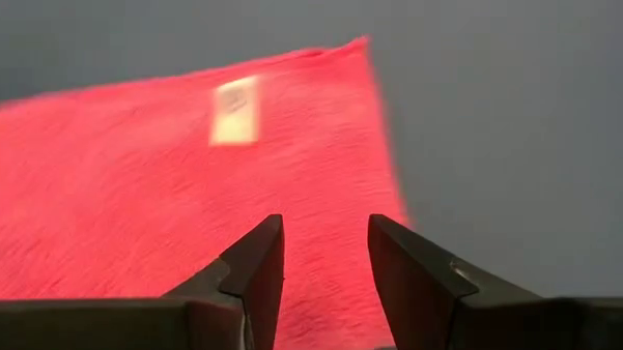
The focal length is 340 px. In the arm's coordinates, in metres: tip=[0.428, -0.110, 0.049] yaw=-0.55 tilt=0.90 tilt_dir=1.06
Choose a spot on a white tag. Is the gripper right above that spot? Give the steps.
White tag: pixel (235, 110)
Going straight down, the gripper lands at: (322, 267)
Offset right in the image ≈ -0.044 m
Offset up in the image ≈ 0.086 m
Image right, in the arm's axes = (cos(yaw), sin(yaw)) = (cos(-0.55), sin(-0.55)) = (0.853, -0.523)
Image up, in the arm's axes = (-sin(yaw), cos(yaw)) = (0.523, 0.853)
Move = offset right × image right + offset up × image up = -0.044 × (0.853, -0.523) + 0.086 × (0.523, 0.853) = (0.007, 0.096) m
Goal = tip + move = (0.428, -0.110) + (0.007, 0.096) = (0.435, -0.014) m
Length of the move = √(0.007² + 0.096²) = 0.096 m
Lined up (within 0.02 m)? 0.096 ≥ 0.02, so no
